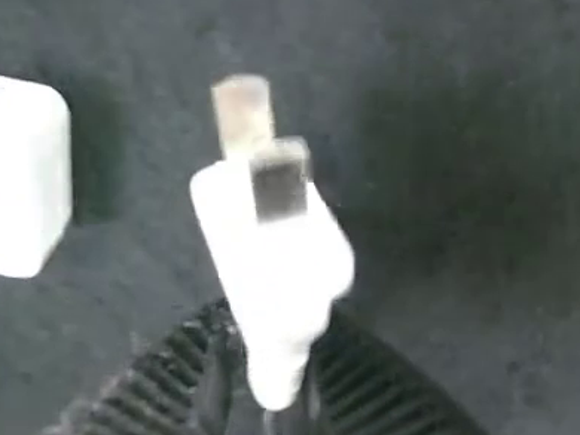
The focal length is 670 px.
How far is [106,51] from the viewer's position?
0.383ft

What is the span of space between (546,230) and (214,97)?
6.8 centimetres

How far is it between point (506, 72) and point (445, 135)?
0.049ft

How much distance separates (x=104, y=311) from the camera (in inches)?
5.90

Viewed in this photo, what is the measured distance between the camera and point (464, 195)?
0.414ft

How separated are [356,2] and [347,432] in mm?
66

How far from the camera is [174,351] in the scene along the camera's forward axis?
10.8 cm

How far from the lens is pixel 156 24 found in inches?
4.46

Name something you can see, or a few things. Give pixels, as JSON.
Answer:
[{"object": "white two-prong plug", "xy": [271, 253]}]

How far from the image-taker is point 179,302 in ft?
0.48

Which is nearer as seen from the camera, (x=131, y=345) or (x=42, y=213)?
(x=42, y=213)

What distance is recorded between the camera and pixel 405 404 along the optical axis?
97mm

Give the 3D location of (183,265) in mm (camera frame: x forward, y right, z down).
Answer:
(141, -22, 10)

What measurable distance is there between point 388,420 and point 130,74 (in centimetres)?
7.2

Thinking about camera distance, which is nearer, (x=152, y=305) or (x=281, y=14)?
(x=281, y=14)

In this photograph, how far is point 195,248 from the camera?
13.8 cm

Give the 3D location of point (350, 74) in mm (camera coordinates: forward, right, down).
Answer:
(115, 10, -24)
